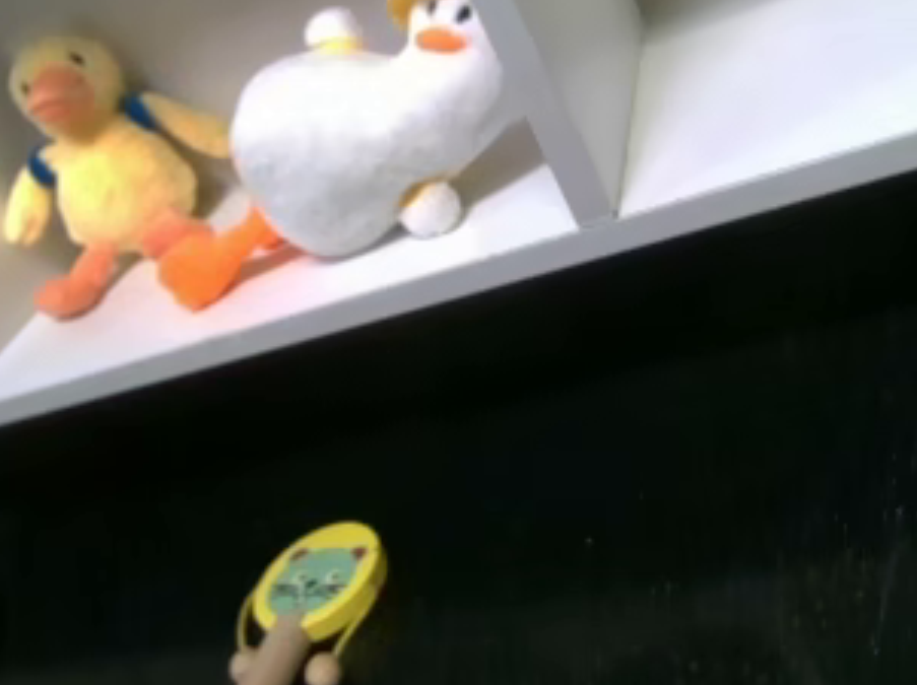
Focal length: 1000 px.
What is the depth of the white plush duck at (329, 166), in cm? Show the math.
Actual size ≈ 7.3 cm
Endpoints: (282, 61), (364, 244)
Size in the image = √((364 − 282)² + (244 − 61)²) = 201 px
Depth = focal length × actual size / size in the image = 1000 × 7.3 / 201 = 36.3 cm
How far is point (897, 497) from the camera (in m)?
0.289
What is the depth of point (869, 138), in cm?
28.7
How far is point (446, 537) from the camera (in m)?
0.360
